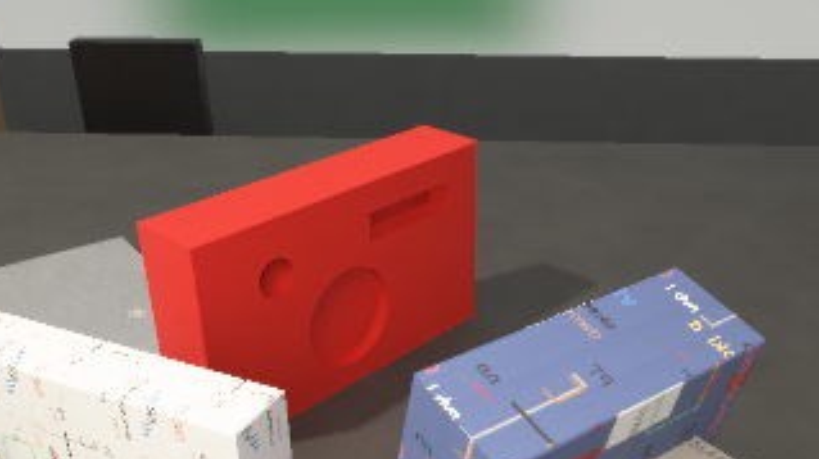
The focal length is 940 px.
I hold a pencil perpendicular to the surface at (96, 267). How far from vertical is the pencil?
~0 degrees.

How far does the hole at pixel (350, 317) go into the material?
~0.3 inches.

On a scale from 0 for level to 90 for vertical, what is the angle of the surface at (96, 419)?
~90 degrees.

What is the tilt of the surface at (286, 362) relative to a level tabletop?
~90 degrees.

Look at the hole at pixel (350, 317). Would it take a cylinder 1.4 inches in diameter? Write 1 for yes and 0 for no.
1

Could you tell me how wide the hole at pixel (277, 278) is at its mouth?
~0.8 inches.

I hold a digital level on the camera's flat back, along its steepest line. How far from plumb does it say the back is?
~24 degrees.

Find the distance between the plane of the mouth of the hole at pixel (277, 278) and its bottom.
~0.7 inches.

